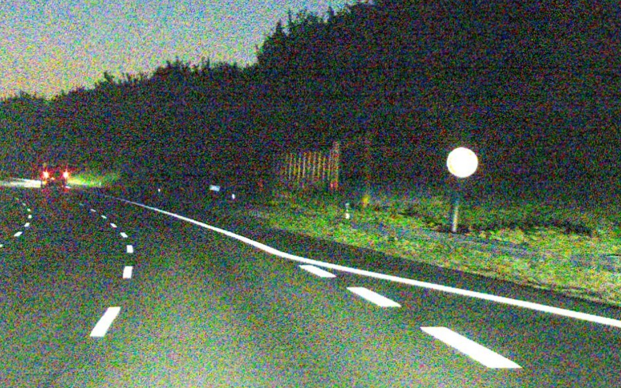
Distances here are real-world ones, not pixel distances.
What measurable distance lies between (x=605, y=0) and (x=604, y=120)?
4.85 meters

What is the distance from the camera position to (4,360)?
67.9 feet

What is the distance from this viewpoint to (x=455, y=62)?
6888cm

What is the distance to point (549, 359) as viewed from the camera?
842 inches

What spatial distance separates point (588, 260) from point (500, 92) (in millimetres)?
25813

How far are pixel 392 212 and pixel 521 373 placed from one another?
51831 mm

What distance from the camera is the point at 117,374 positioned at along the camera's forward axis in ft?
63.1

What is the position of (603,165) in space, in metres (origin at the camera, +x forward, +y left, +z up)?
(55.38, -7.03, 0.67)

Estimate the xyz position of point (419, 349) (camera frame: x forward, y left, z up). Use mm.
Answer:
(22838, -1080, -1529)

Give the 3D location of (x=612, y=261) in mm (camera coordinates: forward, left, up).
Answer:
(42615, -5575, -1229)

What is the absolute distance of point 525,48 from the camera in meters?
67.0

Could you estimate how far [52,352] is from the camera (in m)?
21.8

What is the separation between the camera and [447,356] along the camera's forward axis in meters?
21.8

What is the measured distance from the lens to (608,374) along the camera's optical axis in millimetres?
19594

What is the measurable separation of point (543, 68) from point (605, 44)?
4.24m

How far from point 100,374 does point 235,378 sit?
44.0 inches

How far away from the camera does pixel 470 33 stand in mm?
68272

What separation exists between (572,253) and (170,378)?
26622mm
